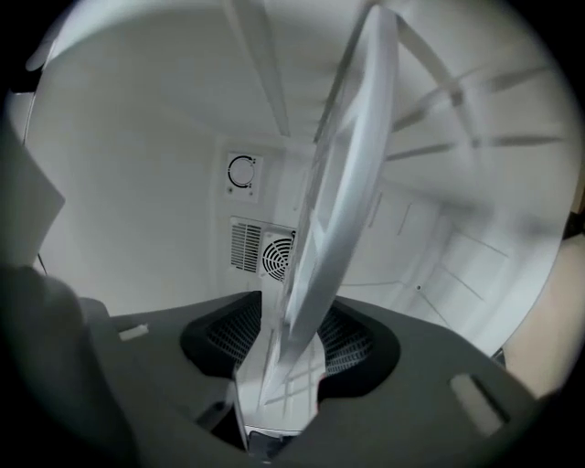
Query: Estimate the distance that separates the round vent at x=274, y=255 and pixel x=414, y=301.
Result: approx 29.6cm
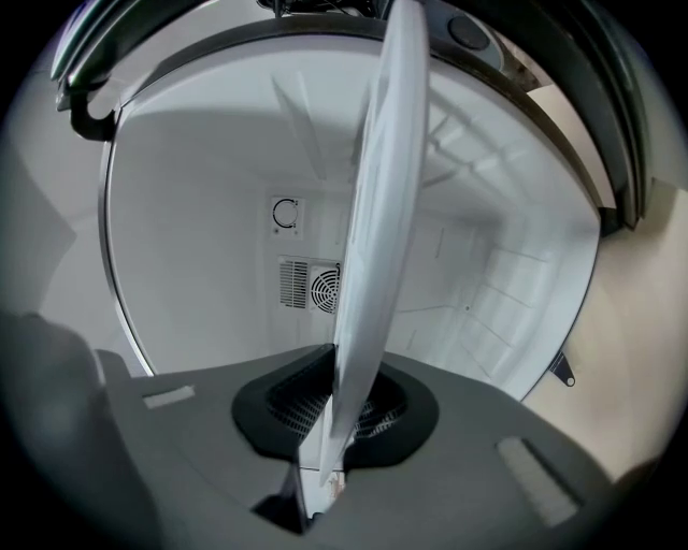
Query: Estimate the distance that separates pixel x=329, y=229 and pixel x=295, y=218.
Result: approx 5.9cm
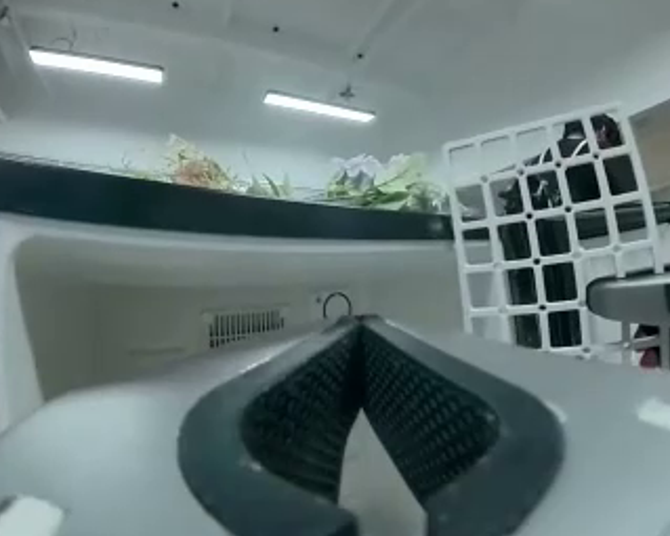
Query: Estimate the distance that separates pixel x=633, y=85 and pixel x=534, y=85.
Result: approx 130.8cm
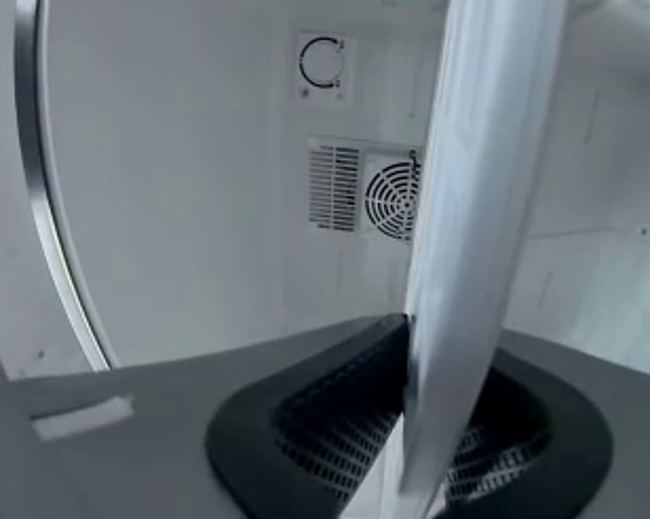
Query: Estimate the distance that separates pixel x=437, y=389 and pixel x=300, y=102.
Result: approx 27.9cm
